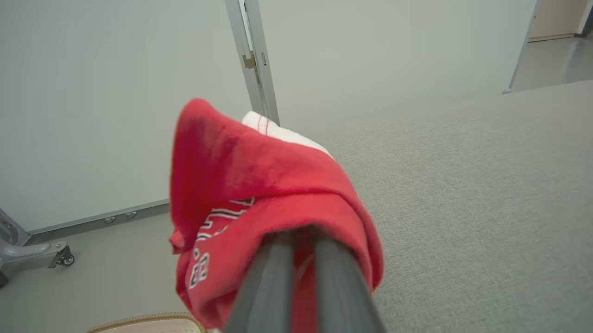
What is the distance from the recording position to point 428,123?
0.444 metres

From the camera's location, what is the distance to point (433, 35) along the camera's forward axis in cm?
72.5

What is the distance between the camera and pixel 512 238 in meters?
0.225

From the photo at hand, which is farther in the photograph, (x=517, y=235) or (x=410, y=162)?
(x=410, y=162)

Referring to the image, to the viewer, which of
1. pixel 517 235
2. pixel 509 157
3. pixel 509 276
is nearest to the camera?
pixel 509 276

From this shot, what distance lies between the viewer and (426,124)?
1.451 feet

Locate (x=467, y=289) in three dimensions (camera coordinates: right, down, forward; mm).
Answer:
(154, 112, 198)

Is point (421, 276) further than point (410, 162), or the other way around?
point (410, 162)

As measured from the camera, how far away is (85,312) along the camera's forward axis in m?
0.596

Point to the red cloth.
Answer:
(259,184)

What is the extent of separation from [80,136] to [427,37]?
1132 millimetres

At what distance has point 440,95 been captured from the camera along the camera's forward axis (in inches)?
33.40

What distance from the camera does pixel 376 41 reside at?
701mm

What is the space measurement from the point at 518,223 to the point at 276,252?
0.991 feet

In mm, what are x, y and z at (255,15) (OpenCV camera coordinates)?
(-109, -405, 608)

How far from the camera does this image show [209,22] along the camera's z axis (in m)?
0.596

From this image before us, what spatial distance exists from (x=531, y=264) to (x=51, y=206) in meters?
1.222

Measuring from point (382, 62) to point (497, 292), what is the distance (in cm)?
71.7
